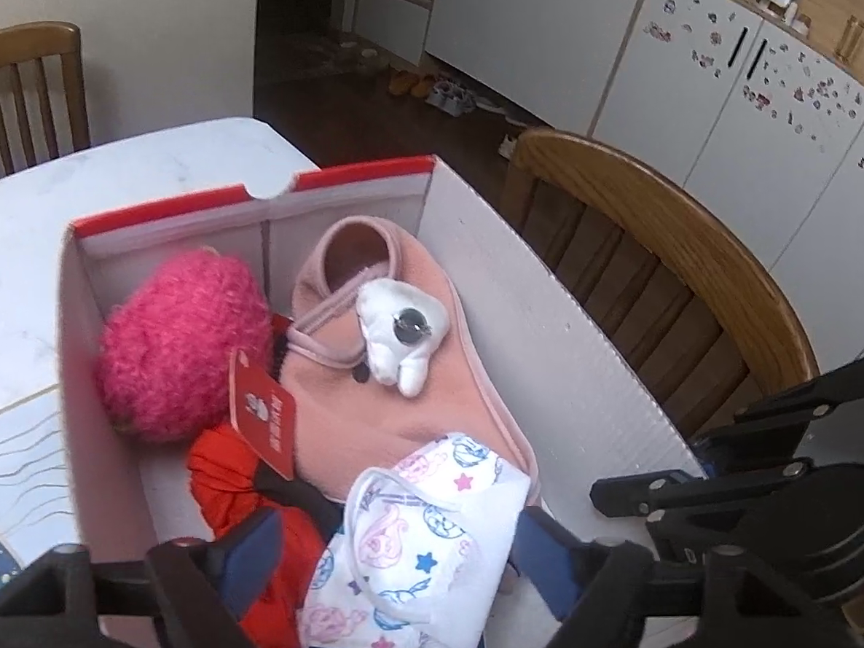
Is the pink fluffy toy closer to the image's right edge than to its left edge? no
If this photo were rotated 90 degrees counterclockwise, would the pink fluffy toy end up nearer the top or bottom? bottom
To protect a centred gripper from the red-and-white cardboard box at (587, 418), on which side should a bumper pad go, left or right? right
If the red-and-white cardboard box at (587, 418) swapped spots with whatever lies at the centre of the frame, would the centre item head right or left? right
